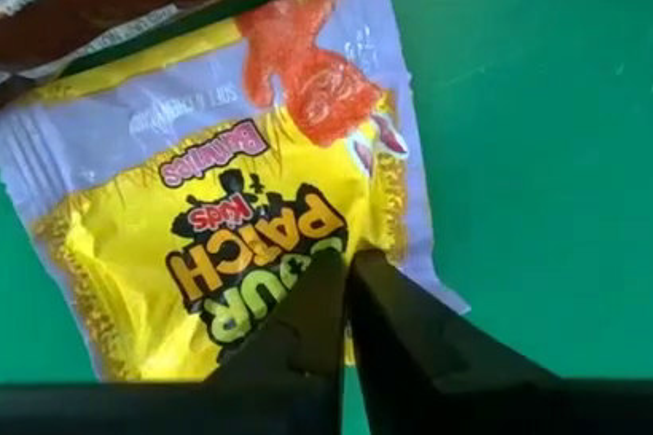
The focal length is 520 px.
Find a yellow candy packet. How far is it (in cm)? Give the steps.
Position in the image: (214, 158)
Endpoints: (32, 238), (418, 139)
Apparent span = sqrt((418 - 32)**2 + (238 - 139)**2) = 398 px
True span ~ 7.7 cm
Depth = focal length * true span / apparent span = 520 * 7.7 / 398 = 10.1 cm
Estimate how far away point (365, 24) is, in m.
0.093
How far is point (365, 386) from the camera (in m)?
0.092
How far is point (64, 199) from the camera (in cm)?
9.9
